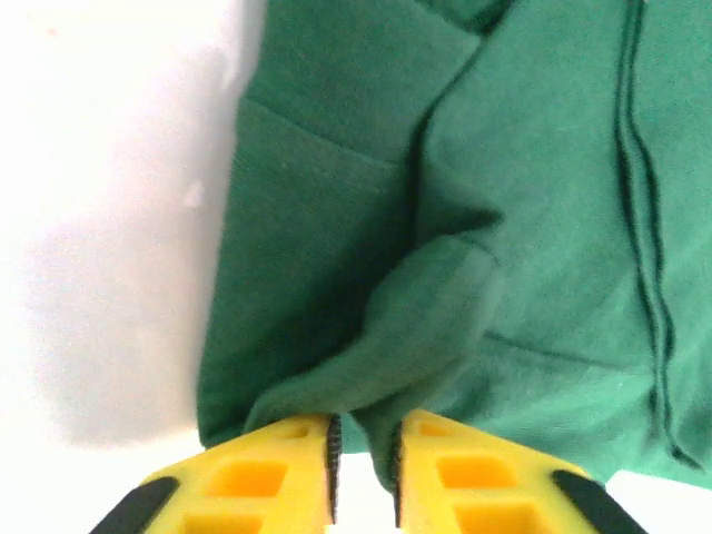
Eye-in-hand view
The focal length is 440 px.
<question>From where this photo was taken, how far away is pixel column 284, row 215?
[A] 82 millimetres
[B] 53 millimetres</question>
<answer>A</answer>
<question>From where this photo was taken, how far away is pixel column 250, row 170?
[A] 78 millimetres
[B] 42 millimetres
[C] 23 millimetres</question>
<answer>A</answer>
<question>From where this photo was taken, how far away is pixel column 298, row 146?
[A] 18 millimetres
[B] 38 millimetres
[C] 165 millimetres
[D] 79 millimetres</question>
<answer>D</answer>
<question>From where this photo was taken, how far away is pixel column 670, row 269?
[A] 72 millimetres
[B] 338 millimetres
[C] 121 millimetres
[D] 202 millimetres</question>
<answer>C</answer>
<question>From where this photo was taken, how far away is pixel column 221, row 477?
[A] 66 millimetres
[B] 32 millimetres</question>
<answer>A</answer>
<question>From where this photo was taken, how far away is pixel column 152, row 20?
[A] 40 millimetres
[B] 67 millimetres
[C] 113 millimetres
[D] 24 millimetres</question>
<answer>B</answer>
